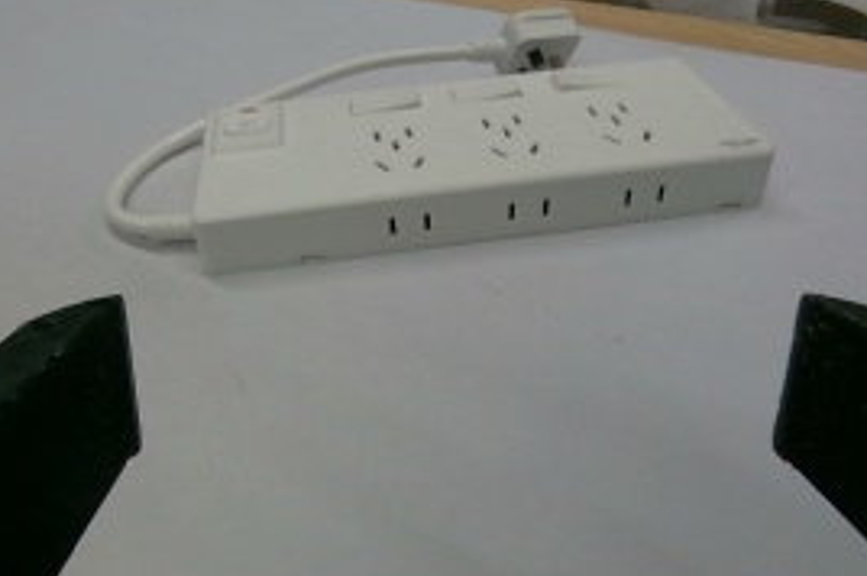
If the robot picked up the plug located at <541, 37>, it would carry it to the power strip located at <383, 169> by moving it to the left in the frame.
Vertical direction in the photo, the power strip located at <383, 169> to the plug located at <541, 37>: up.
